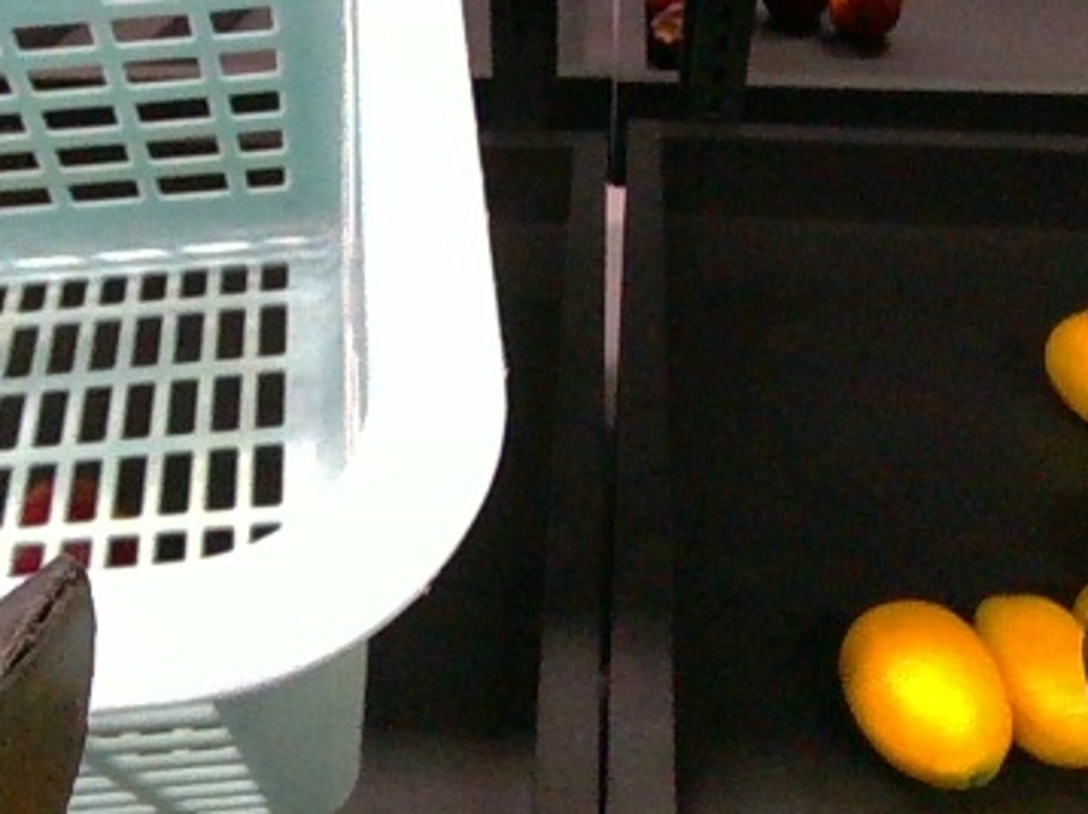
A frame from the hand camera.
the small yellow fruit located at (919, 672) width estimate = 59 millimetres
the small yellow fruit located at (919, 672) depth value = 488 millimetres
